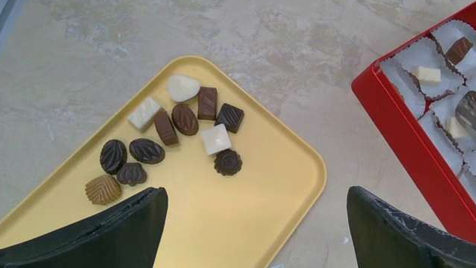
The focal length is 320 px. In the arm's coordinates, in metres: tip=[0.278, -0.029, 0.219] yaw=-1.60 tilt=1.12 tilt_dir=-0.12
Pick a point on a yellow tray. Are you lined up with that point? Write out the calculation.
Yellow tray: pixel (235, 214)
Where the gripper would land if it went straight down: (227, 215)
Error right in the picture ≈ 0.009 m
Error up in the picture ≈ 0.000 m
Picture right, in the arm's axes = (cos(yaw), sin(yaw)) = (cos(-1.60), sin(-1.60)) = (-0.029, -1.000)
Picture up, in the arm's axes = (-sin(yaw), cos(yaw)) = (1.000, -0.029)
Move = error right × picture right + error up × picture up = 0.009 × (-0.029, -1.000) + 0.000 × (1.000, -0.029) = (0.000, -0.009) m
Target = tip + move = (0.278, -0.029) + (0.000, -0.009) = (0.278, -0.038) m
Distance to move = √(0.000² + (-0.009)²) = 0.009 m
Lined up (within 0.02 m)? 0.009 < 0.02, so yes
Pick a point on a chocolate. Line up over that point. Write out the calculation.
Chocolate: pixel (147, 151)
Where the gripper would land if it went straight down: (227, 215)
Error right in the picture ≈ -0.085 m
Error up in the picture ≈ 0.061 m
Picture right, in the arm's axes = (cos(yaw), sin(yaw)) = (cos(-1.60), sin(-1.60)) = (-0.029, -1.000)
Picture up, in the arm's axes = (-sin(yaw), cos(yaw)) = (1.000, -0.029)
Move = error right × picture right + error up × picture up = -0.085 × (-0.029, -1.000) + 0.061 × (1.000, -0.029) = (0.063, 0.083) m
Target = tip + move = (0.278, -0.029) + (0.063, 0.083) = (0.341, 0.054) m
Distance to move = √(0.063² + 0.083²) = 0.104 m
Lined up to begin with (within 0.02 m)? 0.104 ≥ 0.02, so no
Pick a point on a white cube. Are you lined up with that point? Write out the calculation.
White cube: pixel (215, 138)
Where the gripper would land if it went straight down: (227, 215)
Error right in the picture ≈ -0.017 m
Error up in the picture ≈ 0.078 m
Picture right, in the arm's axes = (cos(yaw), sin(yaw)) = (cos(-1.60), sin(-1.60)) = (-0.029, -1.000)
Picture up, in the arm's axes = (-sin(yaw), cos(yaw)) = (1.000, -0.029)
Move = error right × picture right + error up × picture up = -0.017 × (-0.029, -1.000) + 0.078 × (1.000, -0.029) = (0.078, 0.015) m
Target = tip + move = (0.278, -0.029) + (0.078, 0.015) = (0.356, -0.014) m
Distance to move = √(0.078² + 0.015²) = 0.079 m
Lined up (within 0.02 m)? 0.079 ≥ 0.02, so no
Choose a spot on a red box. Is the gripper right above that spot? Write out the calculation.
Red box: pixel (452, 204)
Where the gripper would land if it went straight down: (227, 215)
Error right in the picture ≈ 0.245 m
Error up in the picture ≈ 0.012 m
Picture right, in the arm's axes = (cos(yaw), sin(yaw)) = (cos(-1.60), sin(-1.60)) = (-0.029, -1.000)
Picture up, in the arm's axes = (-sin(yaw), cos(yaw)) = (1.000, -0.029)
Move = error right × picture right + error up × picture up = 0.245 × (-0.029, -1.000) + 0.012 × (1.000, -0.029) = (0.005, -0.245) m
Target = tip + move = (0.278, -0.029) + (0.005, -0.245) = (0.283, -0.274) m
Distance to move = √(0.005² + (-0.245)²) = 0.245 m
Lined up (within 0.02 m)? 0.245 ≥ 0.02, so no
